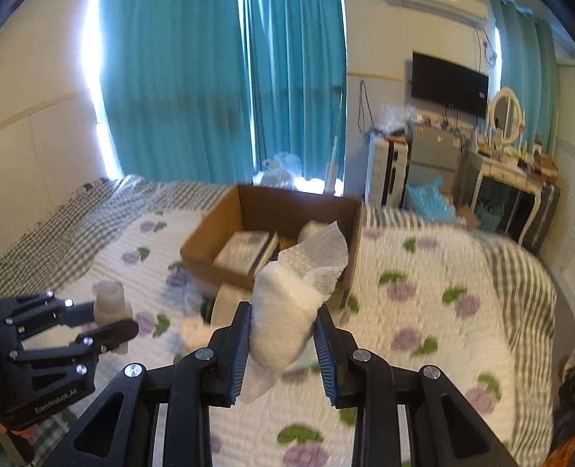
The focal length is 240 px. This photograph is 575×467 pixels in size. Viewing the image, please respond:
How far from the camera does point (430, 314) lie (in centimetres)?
30.0

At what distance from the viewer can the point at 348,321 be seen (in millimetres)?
328

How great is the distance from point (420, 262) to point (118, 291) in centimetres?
42.9

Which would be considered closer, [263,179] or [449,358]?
[449,358]

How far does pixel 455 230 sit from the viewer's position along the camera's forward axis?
0.411m

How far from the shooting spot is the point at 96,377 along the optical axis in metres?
0.212

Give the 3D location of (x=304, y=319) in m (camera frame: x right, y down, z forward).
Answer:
(0.008, 0.039, 0.104)

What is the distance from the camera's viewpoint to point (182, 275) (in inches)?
15.78

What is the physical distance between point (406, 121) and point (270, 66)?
1.324m

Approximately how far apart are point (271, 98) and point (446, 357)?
234.0cm

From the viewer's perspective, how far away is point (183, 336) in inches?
10.06

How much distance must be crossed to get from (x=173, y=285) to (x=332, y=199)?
31.2 centimetres

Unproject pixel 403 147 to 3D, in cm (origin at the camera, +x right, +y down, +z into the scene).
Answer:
(83.2, -63.2, 150.0)

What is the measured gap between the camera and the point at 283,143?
2.252 meters

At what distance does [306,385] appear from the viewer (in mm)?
250

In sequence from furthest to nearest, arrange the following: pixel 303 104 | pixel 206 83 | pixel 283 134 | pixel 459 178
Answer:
1. pixel 283 134
2. pixel 303 104
3. pixel 459 178
4. pixel 206 83

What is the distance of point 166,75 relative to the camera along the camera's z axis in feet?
3.563

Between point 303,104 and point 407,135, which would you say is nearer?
point 407,135

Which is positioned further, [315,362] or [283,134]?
[283,134]

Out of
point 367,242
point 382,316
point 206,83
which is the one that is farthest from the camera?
point 206,83

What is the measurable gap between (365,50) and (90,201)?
219.8cm

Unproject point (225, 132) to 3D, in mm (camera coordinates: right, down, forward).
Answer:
(-509, -853, 1821)

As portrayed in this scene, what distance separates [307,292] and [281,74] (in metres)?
2.344
